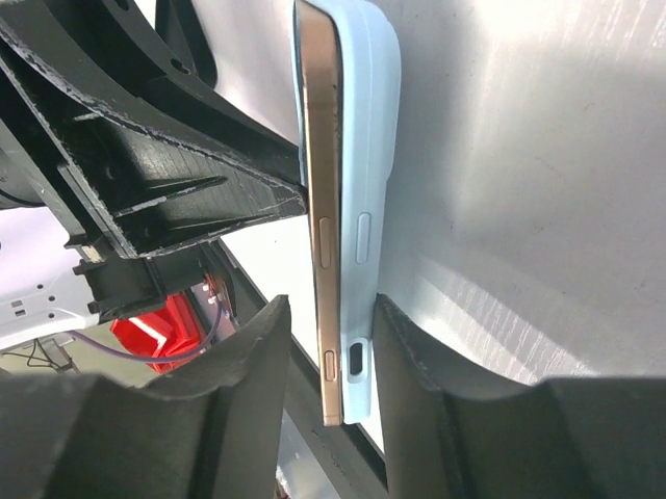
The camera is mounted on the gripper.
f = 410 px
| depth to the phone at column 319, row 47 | 10.1 cm. |
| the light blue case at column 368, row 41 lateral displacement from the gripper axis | 1.0 cm to the right. |
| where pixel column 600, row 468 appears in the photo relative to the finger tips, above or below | Below. |
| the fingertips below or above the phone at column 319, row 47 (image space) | Below. |
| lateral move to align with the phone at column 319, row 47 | 0.2 cm to the left. |
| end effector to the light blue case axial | 2.4 cm. |
